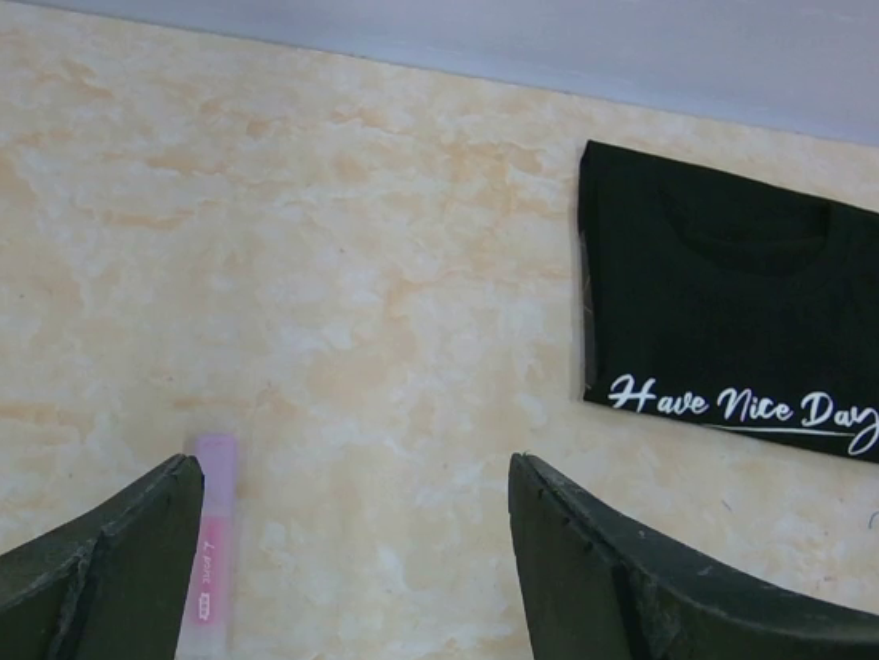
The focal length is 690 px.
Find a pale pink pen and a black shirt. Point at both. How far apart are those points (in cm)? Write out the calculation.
Pale pink pen: at (203, 643), depth ≈ 34.3 cm
Black shirt: at (772, 331), depth ≈ 45.5 cm
Gap across the image ≈ 38.9 cm
Depth gap = 45.5 - 34.3 = 11.2 cm
Total distance = √(gap across the image² + depth gap²) = √(38.9² + 11.2²) = 40.5 cm
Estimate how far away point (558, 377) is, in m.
0.447
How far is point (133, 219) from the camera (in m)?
0.450
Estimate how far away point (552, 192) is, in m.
0.517
